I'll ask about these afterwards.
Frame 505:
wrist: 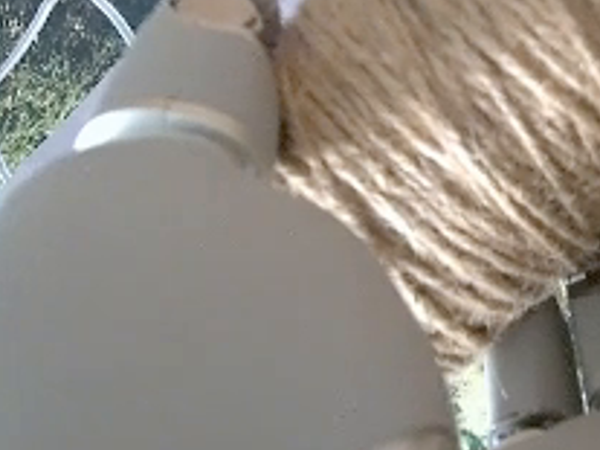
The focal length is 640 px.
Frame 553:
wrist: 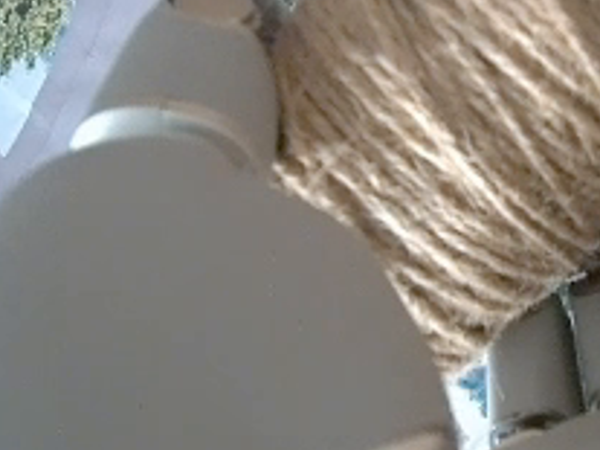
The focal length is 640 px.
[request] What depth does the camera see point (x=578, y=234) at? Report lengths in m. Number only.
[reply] 0.093
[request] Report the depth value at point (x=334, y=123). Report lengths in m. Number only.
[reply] 0.096
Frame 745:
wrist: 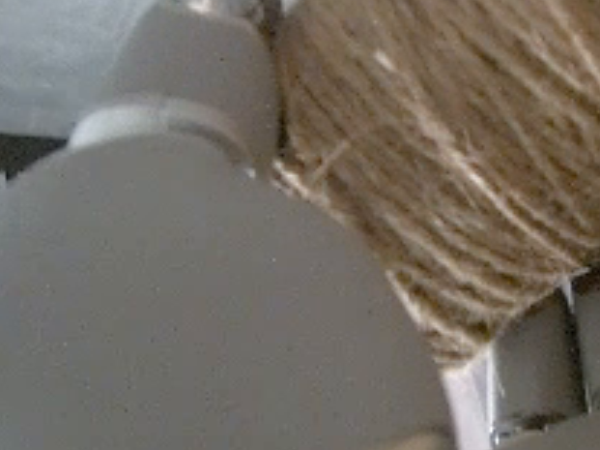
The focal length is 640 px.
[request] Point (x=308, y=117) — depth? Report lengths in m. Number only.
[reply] 0.098
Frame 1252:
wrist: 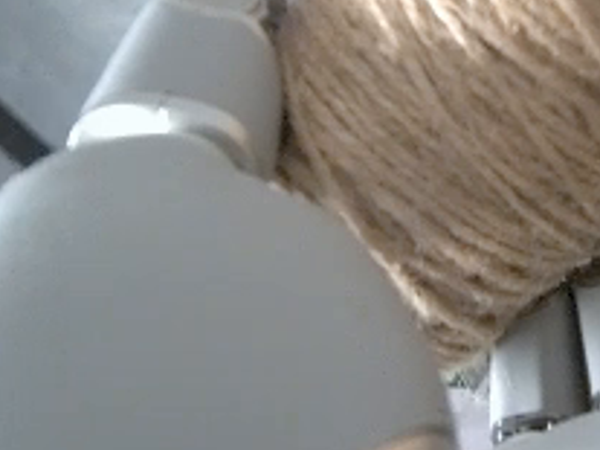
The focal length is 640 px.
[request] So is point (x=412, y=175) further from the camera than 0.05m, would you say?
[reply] Yes.
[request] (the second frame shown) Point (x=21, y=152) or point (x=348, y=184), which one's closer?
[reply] point (x=348, y=184)
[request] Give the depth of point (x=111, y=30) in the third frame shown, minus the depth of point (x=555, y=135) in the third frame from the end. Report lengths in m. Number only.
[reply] 1.218
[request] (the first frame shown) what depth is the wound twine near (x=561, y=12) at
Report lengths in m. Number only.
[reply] 0.080
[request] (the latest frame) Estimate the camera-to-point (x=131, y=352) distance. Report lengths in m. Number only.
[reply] 0.055
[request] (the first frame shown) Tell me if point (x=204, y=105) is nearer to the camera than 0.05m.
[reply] No.
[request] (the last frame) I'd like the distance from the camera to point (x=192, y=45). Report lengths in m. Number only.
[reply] 0.094
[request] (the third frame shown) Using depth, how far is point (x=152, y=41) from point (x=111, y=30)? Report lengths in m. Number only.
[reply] 1.275
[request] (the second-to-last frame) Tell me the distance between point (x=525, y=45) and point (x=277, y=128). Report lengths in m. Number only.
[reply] 0.036
